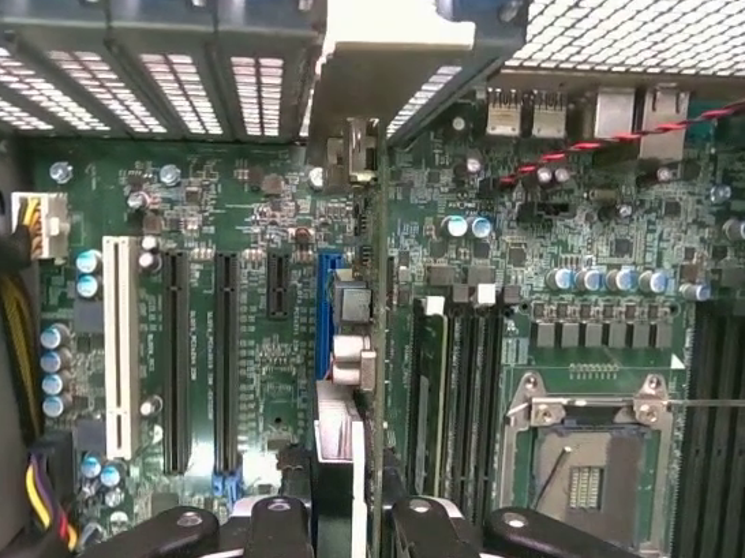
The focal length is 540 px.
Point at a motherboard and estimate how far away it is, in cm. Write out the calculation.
Pixel: (201, 294)
Edges: (41, 307), (693, 338)
Apparent size = sqrt((693 - 41)**2 + (338 - 307)**2) = 653 px
Physical size ~ 27.5 cm
Depth = focal length * physical size / apparent size = 540 * 27.5 / 653 = 22.7 cm
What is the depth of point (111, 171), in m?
0.21
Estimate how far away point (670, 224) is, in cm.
22.6
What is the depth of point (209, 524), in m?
0.10
